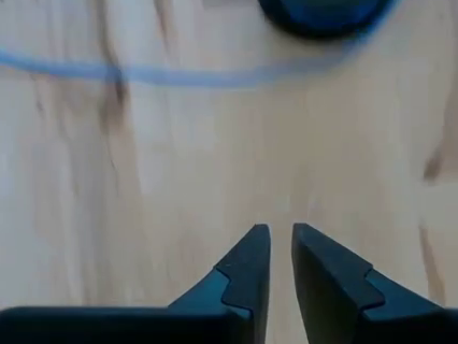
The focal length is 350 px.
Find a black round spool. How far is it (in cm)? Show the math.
Pixel: (316, 13)
Edges: (266, 13), (382, 13)
Size in the image = 382 - 266 = 116 px
Real size ~ 5.7 cm
Distance = focal length * real size / size in the image = 350 * 5.7 / 116 = 17.2 cm
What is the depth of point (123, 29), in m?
0.185
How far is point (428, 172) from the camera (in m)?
0.162
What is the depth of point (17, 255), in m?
0.185
